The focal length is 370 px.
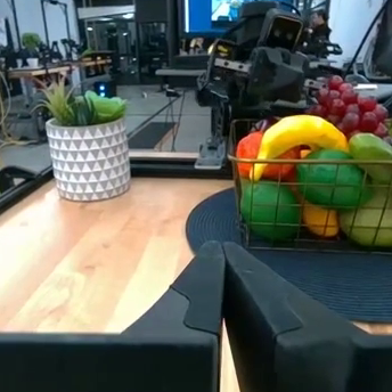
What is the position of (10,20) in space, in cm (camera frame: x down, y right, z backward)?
(-242.9, -257.3, -500.9)

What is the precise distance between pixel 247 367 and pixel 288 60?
47.3 centimetres

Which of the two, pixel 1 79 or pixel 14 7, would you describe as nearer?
pixel 1 79

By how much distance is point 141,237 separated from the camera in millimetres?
492

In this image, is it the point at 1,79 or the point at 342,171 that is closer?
the point at 342,171

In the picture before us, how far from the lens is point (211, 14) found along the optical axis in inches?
52.26

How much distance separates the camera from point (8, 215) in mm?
558

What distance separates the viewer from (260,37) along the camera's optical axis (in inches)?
21.17

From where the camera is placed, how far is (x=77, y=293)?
15.00 inches

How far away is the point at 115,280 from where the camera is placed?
402mm

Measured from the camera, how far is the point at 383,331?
327mm

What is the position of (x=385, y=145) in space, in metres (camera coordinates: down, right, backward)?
(-0.052, 0.193, -0.382)

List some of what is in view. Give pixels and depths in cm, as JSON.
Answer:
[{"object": "basket", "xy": [362, 185], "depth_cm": 39.2}]

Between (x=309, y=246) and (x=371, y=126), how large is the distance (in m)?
0.157

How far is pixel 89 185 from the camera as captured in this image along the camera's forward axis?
23.50 inches

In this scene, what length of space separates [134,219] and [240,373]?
0.475 metres

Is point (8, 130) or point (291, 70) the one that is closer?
point (291, 70)

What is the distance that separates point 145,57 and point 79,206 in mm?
5617
